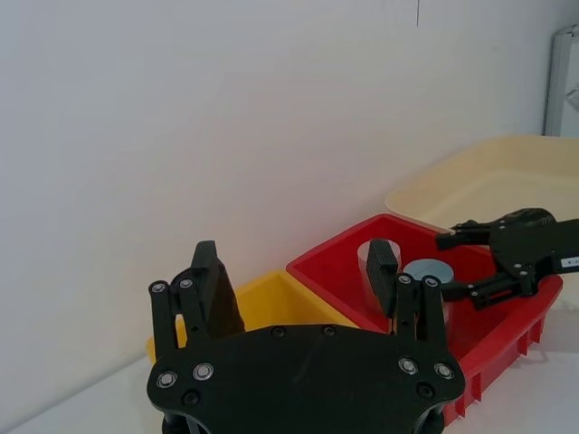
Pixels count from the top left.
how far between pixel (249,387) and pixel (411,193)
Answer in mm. 532
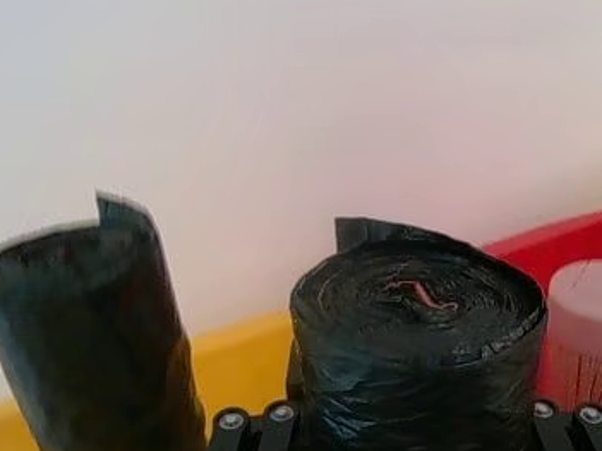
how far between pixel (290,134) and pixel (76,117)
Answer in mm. 106
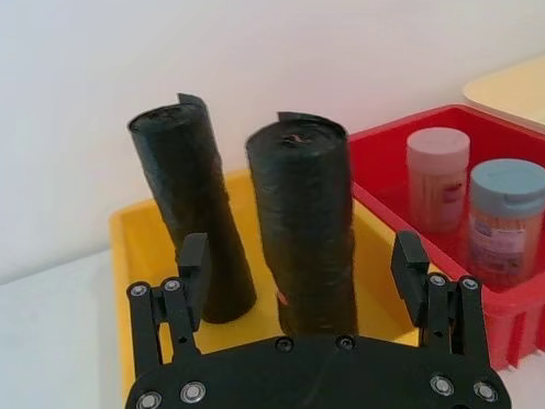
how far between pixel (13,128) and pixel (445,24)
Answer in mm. 460
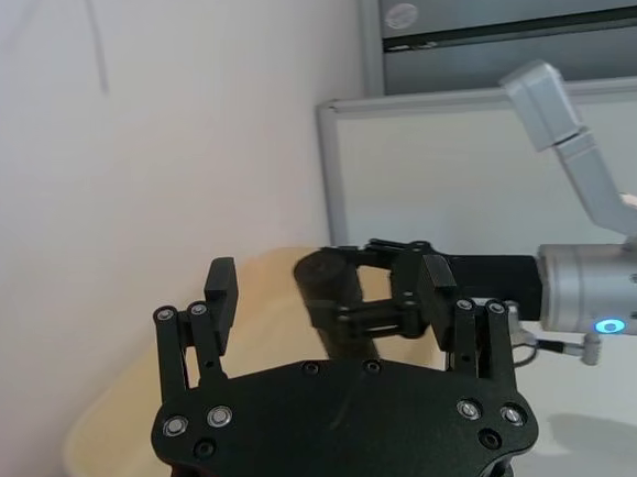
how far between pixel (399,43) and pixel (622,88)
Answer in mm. 526
